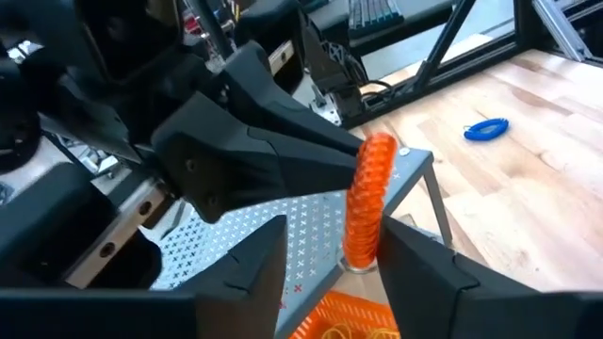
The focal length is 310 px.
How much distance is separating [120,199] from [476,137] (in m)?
0.462

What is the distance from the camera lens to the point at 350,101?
602 mm

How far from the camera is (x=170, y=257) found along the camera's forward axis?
12.29 inches

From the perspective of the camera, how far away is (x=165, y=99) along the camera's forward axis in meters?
0.133

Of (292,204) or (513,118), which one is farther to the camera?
(513,118)

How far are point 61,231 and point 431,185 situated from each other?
281 millimetres

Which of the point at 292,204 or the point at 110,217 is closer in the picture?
the point at 110,217

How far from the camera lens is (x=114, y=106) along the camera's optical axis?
122 millimetres

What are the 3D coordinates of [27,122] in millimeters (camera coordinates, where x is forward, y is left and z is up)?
(150, 138, 25)

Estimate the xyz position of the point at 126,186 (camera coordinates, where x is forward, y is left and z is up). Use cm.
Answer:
(12.3, 7.2, -0.6)

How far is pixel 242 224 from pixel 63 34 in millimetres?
217

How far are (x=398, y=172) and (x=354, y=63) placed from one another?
1.188ft

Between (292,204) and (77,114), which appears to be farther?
(292,204)

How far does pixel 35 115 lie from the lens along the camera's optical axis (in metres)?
0.153

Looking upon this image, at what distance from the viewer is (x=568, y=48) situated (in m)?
0.490

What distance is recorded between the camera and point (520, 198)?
1.131ft

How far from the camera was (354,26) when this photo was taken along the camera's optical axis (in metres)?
0.857
